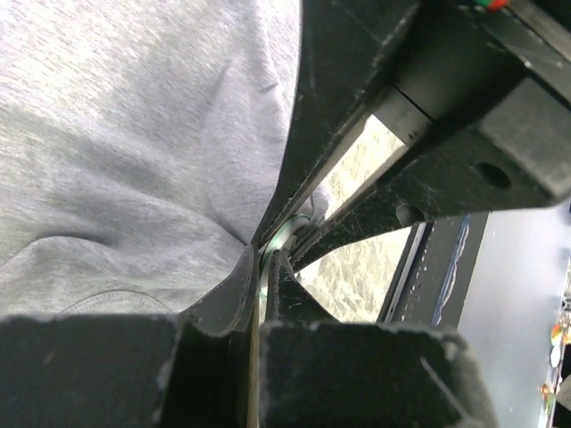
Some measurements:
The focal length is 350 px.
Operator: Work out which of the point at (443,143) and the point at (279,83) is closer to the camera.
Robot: The point at (443,143).
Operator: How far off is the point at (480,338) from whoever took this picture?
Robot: 19.9 inches.
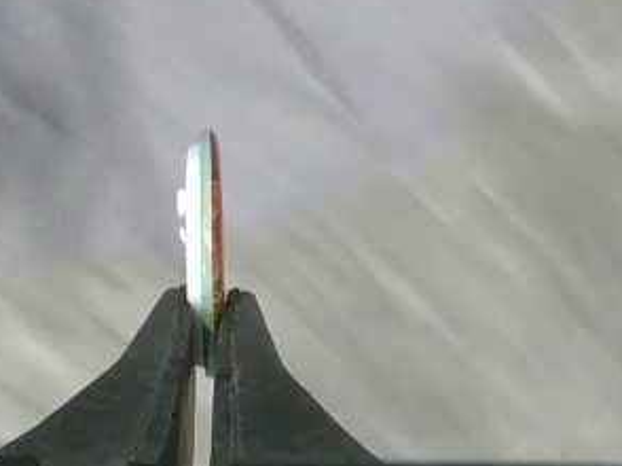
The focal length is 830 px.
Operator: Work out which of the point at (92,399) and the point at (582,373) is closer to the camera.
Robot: The point at (92,399).
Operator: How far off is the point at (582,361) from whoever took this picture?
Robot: 15.8 inches.
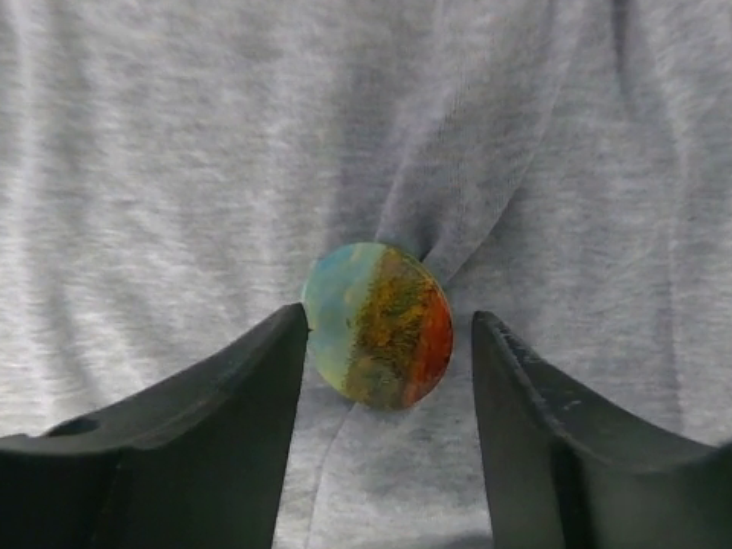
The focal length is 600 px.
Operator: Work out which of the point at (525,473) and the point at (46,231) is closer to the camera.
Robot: The point at (525,473).
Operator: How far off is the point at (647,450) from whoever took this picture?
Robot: 2.6 inches.
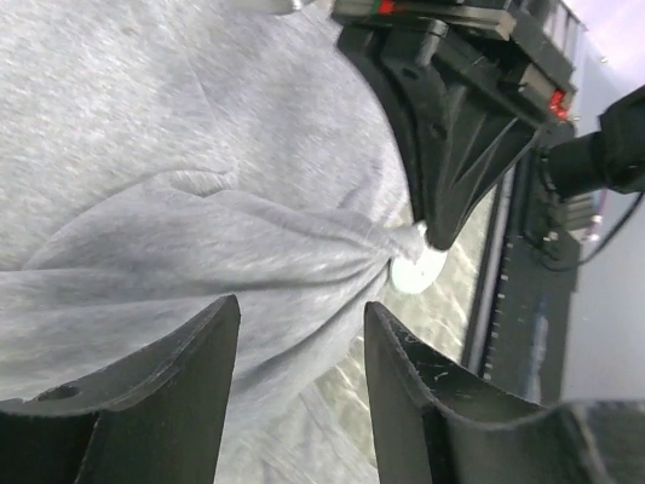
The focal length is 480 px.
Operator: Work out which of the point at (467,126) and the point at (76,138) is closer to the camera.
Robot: The point at (467,126).
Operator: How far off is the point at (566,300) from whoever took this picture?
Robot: 21.0 inches.
